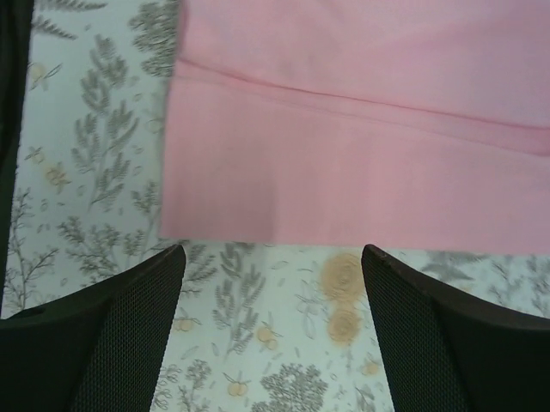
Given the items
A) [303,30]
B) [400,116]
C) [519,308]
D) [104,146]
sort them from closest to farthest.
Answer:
[104,146], [303,30], [400,116], [519,308]

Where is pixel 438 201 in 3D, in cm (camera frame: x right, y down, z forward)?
(14.2, -0.7, 29.1)

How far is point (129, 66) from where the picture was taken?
216 mm

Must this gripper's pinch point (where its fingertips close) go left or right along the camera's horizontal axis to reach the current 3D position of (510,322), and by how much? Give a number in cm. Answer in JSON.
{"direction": "right", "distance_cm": 4.9}

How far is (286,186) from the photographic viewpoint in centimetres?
25.3

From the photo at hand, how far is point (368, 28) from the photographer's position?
258 mm

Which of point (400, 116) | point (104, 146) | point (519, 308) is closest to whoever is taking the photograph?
point (104, 146)

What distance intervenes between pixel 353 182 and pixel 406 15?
13.9cm

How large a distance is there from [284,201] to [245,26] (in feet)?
0.414

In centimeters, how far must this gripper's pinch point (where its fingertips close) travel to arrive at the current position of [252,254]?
10.4

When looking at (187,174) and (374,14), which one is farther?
(374,14)

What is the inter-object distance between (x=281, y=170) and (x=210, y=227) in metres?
0.066

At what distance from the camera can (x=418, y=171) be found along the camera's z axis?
283 mm

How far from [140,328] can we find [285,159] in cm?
17.2

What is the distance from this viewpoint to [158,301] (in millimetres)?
118

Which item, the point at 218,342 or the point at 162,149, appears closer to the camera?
the point at 162,149

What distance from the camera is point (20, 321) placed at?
67 millimetres

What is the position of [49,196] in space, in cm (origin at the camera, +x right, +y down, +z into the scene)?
(-14.3, -0.8, 21.1)

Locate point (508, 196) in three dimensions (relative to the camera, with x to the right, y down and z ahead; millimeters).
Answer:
(218, -13, 312)

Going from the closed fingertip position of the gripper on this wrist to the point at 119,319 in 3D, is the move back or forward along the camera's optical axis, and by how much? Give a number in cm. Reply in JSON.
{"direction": "back", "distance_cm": 6.0}

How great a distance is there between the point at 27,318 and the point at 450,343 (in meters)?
0.091

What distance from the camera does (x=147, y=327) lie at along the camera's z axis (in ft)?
0.355

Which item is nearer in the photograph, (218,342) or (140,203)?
(140,203)

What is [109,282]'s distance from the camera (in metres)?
0.099

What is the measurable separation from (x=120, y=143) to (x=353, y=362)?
0.817 ft

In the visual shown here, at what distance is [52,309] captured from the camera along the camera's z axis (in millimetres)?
78

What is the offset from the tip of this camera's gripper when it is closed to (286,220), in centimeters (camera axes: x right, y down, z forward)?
(1.0, -1.1, 10.6)
